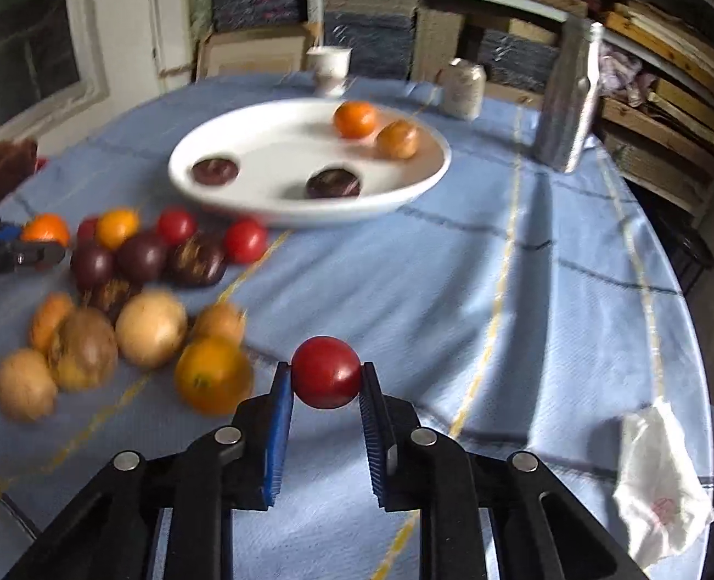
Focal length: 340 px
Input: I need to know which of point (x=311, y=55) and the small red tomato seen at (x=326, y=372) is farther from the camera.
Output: point (x=311, y=55)
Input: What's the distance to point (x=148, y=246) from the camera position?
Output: 18.4 centimetres
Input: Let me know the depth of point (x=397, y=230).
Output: 24.9 centimetres
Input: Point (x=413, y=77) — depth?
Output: 117.8 centimetres
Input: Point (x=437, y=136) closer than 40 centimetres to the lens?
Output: yes
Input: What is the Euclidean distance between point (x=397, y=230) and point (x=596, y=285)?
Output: 16.8 centimetres
